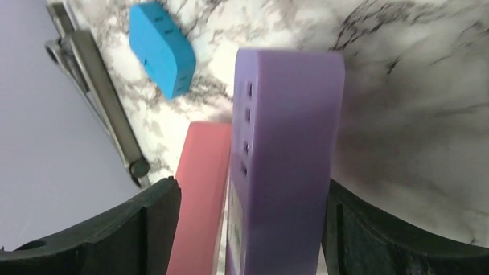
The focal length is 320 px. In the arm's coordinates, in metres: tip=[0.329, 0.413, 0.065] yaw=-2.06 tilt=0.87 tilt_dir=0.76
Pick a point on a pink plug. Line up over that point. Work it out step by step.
Pink plug: pixel (197, 213)
Where the gripper would land: (313, 143)
Error right in the image ≈ -0.022 m
Error up in the image ≈ -0.025 m
Image right, in the arm's axes = (cos(yaw), sin(yaw)) = (cos(-2.06), sin(-2.06)) = (-0.470, -0.883)
Image up, in the arm's axes = (-sin(yaw), cos(yaw)) = (0.883, -0.470)
Move = error right · image right + error up · image up = -0.022 · (-0.470, -0.883) + (-0.025) · (0.883, -0.470) = (-0.012, 0.031) m
Goal = tip + move = (0.329, 0.413) + (-0.012, 0.031) = (0.317, 0.444) m
Length of the move = √((-0.012)² + 0.031²) = 0.033 m
Lined up already (within 0.02 m)? 0.033 ≥ 0.02, so no
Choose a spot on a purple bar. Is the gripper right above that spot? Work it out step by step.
Purple bar: pixel (285, 189)
Where the gripper would land: (313, 143)
Error right in the image ≈ 0.033 m (measured in the arm's xy plane; from this camera angle, the point appears left of the landing spot)
Error up in the image ≈ 0.027 m (measured in the arm's xy plane; from this camera angle, the point appears below the landing spot)
Image right, in the arm's axes = (cos(yaw), sin(yaw)) = (cos(-2.06), sin(-2.06)) = (-0.470, -0.883)
Image up, in the arm's axes = (-sin(yaw), cos(yaw)) = (0.883, -0.470)
Move = error right · image right + error up · image up = 0.033 · (-0.470, -0.883) + 0.027 · (0.883, -0.470) = (0.008, -0.042) m
Goal = tip + move = (0.329, 0.413) + (0.008, -0.042) = (0.337, 0.371) m
Length of the move = √(0.008² + (-0.042)²) = 0.043 m
Lined up (within 0.02 m)? 0.043 ≥ 0.02, so no
